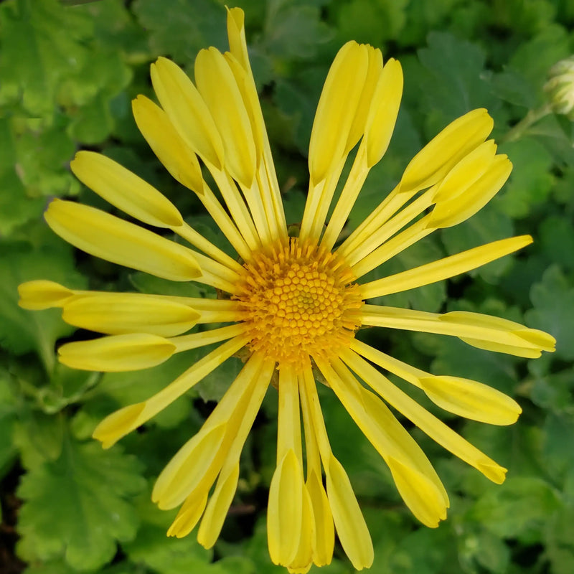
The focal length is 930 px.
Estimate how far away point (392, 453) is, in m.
0.130
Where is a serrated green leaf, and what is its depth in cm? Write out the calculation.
Position in the image: (78, 506)
Edges: (28, 559), (127, 455)
Size in the image = sqrt((127 - 28)^2 + (559 - 455)^2) = 144 px
True size: about 2.2 cm
Distance from the camera = focal length * true size / size in the image = 930 * 2.2 / 144 = 14.2 cm
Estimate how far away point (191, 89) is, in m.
0.122
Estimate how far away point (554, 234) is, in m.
0.183
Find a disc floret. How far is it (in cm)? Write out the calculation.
Position in the image: (298, 302)
Edges: (252, 259), (347, 345)
Size in the image = sqrt((347 - 252)^2 + (345 - 259)^2) = 128 px
True size: about 1.9 cm
Distance from the camera = focal length * true size / size in the image = 930 * 1.9 / 128 = 13.8 cm
